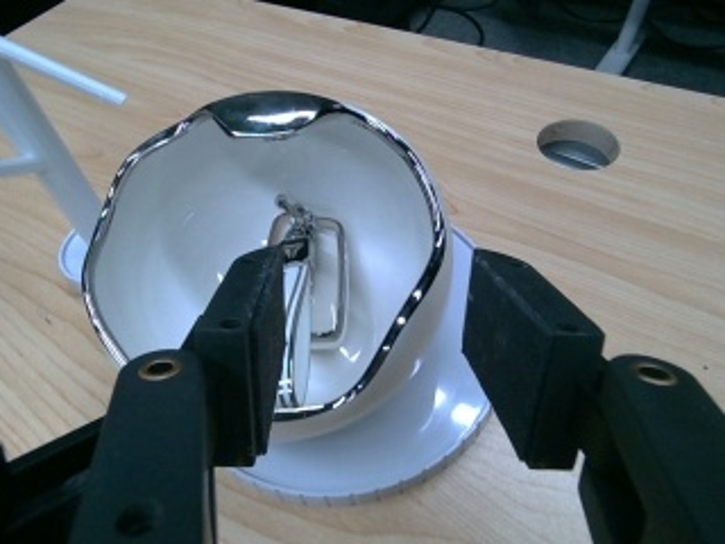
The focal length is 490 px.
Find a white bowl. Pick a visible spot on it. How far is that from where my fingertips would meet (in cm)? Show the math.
Where the fingertips would meet: at (375, 300), depth ~ 11.2 cm
White bowl: at (279, 130), depth ~ 16.8 cm
Forward = object depth - fingertip depth = 16.8 - 11.2 = 5.6 cm
Right of the fingertips ~ -2.8 cm
Down from the fingertips ~ -5.5 cm
Total distance = sqrt(forward**2 + right**2 + down**2) = sqrt(5.6**2 + (-2.8)**2 + (-5.5)**2) = 8.3 cm
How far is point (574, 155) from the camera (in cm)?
33.3
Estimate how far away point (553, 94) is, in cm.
34.7
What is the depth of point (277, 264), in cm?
10.5
